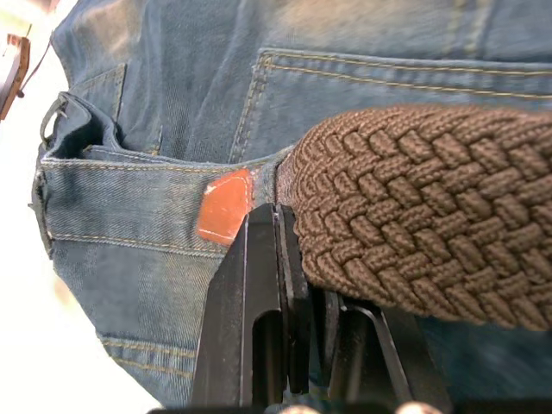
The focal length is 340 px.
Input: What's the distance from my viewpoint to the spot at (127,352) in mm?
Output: The depth of the spot at (127,352) is 147 mm.
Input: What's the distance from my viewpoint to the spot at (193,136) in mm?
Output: The depth of the spot at (193,136) is 181 mm.
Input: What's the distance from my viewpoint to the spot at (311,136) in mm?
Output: The depth of the spot at (311,136) is 73 mm.
